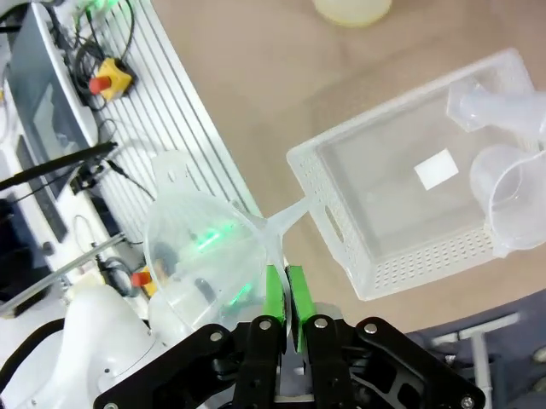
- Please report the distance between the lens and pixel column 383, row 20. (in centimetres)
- Estimated at 31.8 cm.
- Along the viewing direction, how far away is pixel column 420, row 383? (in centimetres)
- It's 7.5 cm away.
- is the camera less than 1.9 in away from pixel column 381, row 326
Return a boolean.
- false
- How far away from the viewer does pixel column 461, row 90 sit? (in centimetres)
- Close to 31.5 cm.
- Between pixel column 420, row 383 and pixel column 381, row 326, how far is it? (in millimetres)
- Best guess: 29 mm.
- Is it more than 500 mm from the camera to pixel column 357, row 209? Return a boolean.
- false
